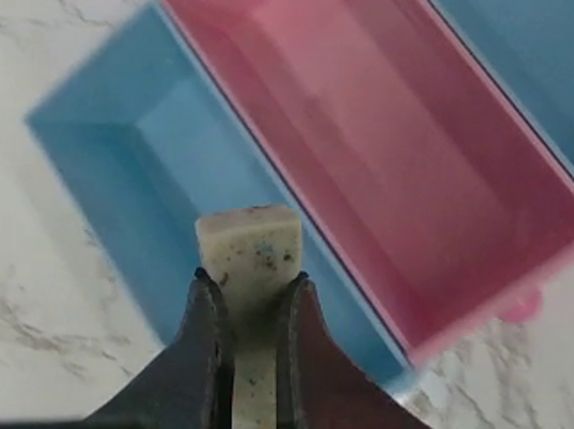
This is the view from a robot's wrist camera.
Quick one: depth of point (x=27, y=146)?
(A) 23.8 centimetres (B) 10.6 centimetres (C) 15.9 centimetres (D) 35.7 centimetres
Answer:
(D) 35.7 centimetres
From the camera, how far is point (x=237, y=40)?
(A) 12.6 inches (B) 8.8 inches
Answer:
(A) 12.6 inches
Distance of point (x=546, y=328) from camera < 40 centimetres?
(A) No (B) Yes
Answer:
(B) Yes
